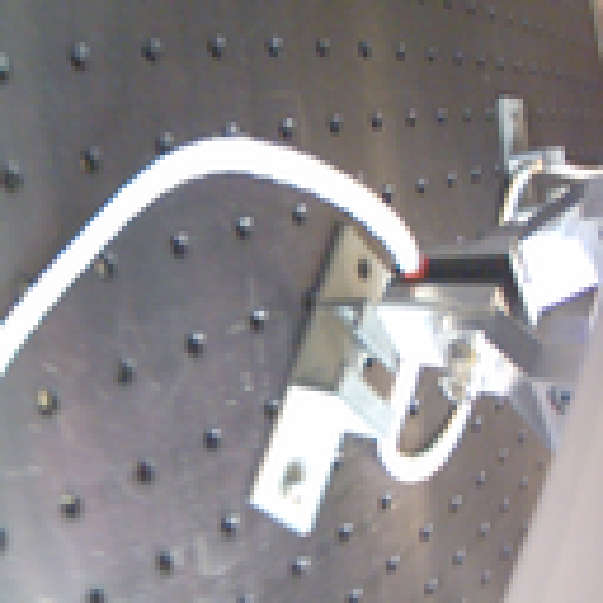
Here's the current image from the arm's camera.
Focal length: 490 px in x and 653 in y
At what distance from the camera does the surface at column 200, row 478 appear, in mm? 159 millimeters
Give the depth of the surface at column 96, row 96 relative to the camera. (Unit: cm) 14.0 centimeters
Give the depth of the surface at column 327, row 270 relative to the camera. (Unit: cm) 19.3 centimeters
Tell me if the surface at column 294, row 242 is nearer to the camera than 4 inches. No
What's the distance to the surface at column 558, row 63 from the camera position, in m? 0.343 meters
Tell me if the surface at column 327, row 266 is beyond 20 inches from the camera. No
